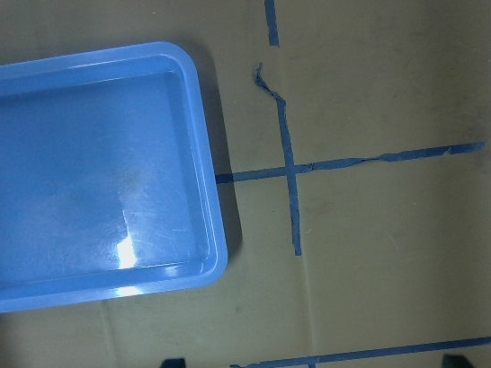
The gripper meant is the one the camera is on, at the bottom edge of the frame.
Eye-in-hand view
Pointing the fingers straight at the blue tray at (105,211) calls for a shift of 21.7 cm to the left and 3.0 cm up.
The axial distance from the jaws to the blue tray at (105,211) is 32.3 cm.
